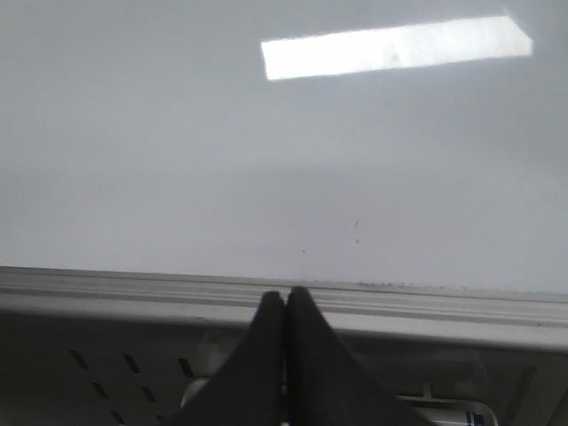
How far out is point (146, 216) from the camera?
21.9 cm

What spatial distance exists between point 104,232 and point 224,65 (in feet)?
0.34

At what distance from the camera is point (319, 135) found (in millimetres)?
199

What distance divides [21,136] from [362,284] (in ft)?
0.61

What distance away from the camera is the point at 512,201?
0.20m

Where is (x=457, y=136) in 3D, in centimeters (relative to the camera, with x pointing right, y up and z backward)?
(7.5, 3.0, -19.3)

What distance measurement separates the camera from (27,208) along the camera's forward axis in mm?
225

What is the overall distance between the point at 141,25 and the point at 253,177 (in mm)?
87

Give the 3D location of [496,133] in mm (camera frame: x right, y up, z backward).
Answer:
(92, 31, -192)

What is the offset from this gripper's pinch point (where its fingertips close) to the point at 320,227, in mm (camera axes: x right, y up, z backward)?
(15, 20, -93)

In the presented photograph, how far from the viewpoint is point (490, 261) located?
207 mm

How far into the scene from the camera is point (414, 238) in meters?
0.21

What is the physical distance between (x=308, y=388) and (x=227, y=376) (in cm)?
1.4

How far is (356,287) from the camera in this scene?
0.720 feet

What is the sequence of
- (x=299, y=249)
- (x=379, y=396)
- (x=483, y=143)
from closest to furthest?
(x=379, y=396), (x=483, y=143), (x=299, y=249)

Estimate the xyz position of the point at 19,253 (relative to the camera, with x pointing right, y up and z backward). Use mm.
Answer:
(-143, -26, -234)

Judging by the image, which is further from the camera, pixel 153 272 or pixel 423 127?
pixel 153 272

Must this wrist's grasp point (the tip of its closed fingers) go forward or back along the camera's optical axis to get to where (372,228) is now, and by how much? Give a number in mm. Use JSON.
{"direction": "forward", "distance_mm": 90}

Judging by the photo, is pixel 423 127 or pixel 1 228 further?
pixel 1 228

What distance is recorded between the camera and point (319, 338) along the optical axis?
3.42 inches

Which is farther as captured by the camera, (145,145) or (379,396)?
(145,145)

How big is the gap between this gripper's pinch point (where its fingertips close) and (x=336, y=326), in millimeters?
105

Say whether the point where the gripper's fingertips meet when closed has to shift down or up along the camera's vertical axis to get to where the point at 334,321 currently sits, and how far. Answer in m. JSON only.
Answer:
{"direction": "down", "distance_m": 0.027}

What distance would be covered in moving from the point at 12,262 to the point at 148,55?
0.445 ft

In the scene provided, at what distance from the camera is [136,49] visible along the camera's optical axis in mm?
202

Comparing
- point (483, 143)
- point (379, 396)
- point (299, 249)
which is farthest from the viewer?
point (299, 249)

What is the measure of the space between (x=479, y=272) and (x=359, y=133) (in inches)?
3.49
